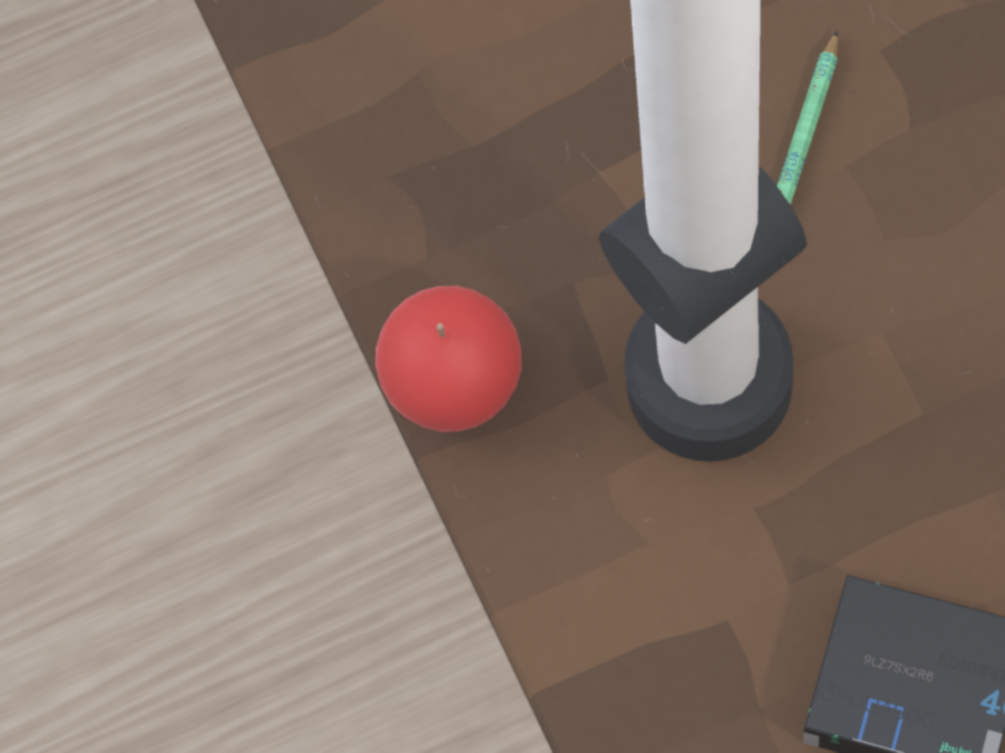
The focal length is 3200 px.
If I'm looking through this camera, how far away is the pencil @ (808, 119) (centimeters)? Roughly is fine. -> 144 cm or so.
Taking depth into account, what's the distance between point (254, 445) and the pencil @ (808, 119) (centimeters)? Roughly is fine. -> Roughly 77 cm in a straight line.
Which has the larger distance to the camera, point (112, 677) or point (971, 571)? -> Point (112, 677), I'd say.
closer one? point (399, 439) / point (929, 313) -> Point (929, 313) is the nearer one.
Compute the depth of point (101, 728) in camera coordinates. (in centimeters) Roughly is fine. -> It's about 207 cm away.
Is point (708, 330) nearer to the camera than point (254, 445), or the other way round? -> I'd say point (708, 330).
